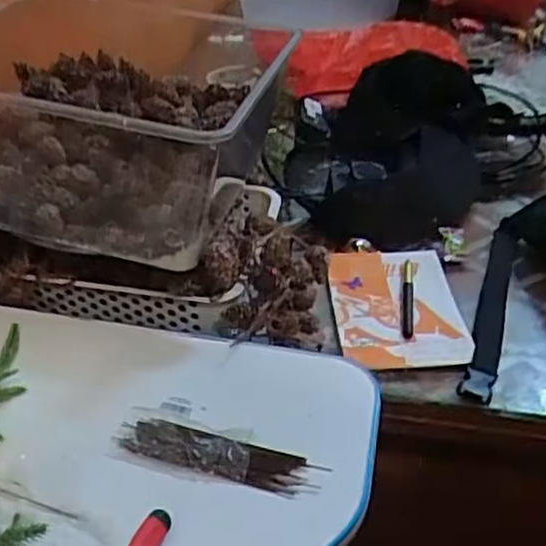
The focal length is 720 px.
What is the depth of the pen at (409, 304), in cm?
76.7
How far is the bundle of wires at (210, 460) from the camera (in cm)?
49.5
